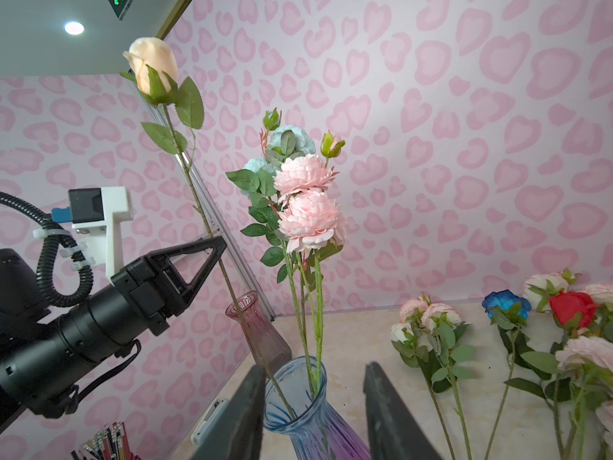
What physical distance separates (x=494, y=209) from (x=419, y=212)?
151 mm

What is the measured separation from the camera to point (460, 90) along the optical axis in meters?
0.497

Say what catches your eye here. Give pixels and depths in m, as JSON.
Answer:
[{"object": "peach rose", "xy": [152, 63], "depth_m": 0.221}]

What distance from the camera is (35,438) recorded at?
55.6 centimetres

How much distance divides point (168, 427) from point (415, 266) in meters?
0.814

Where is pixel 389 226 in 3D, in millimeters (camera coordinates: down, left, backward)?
(-9, -220, -678)

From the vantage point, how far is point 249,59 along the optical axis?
0.691 m

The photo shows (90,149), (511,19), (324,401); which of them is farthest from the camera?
(90,149)

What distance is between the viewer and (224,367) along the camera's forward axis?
89.8 cm

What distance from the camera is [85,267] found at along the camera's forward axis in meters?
0.261

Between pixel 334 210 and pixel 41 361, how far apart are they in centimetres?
28.5

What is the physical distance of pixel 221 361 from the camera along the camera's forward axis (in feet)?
2.933

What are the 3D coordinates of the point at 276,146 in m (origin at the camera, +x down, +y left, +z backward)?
(-0.123, 0.047, -0.408)

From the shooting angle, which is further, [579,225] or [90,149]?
[90,149]

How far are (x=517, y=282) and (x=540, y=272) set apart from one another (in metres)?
0.046

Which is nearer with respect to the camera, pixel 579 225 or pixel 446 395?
pixel 446 395

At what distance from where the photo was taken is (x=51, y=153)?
677 mm

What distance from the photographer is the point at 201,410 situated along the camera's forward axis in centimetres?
81.2
